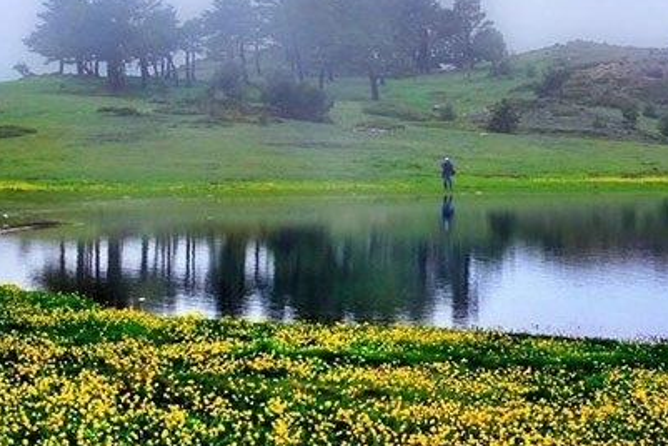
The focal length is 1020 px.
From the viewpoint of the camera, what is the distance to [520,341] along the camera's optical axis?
33337 mm

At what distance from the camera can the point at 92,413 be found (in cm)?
1911

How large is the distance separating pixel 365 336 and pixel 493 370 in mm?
5902

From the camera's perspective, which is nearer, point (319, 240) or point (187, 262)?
point (187, 262)

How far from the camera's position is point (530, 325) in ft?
137

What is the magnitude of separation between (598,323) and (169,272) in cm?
2329

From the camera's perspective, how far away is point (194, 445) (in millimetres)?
17933

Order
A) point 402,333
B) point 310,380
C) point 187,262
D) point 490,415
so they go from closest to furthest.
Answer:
point 490,415, point 310,380, point 402,333, point 187,262

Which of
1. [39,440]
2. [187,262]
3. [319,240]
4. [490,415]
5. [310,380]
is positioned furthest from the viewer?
[319,240]

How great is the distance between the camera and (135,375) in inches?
913

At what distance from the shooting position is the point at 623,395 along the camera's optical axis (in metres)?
24.0

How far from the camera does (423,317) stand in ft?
140

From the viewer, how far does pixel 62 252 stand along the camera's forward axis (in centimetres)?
6152

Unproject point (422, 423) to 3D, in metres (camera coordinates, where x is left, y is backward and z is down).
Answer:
(-1.74, -20.09, 3.94)

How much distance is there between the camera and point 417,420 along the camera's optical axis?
2017 cm

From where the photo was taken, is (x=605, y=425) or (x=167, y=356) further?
(x=167, y=356)

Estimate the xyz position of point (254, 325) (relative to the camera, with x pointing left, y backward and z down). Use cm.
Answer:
(273, -3521, 350)

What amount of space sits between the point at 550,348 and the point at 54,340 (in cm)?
1471

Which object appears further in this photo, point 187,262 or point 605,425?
point 187,262

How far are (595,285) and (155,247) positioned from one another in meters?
27.3

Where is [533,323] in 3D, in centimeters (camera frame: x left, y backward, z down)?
(-831, -4223, 419)

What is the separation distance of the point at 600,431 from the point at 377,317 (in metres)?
23.0

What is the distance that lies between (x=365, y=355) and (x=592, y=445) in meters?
11.2
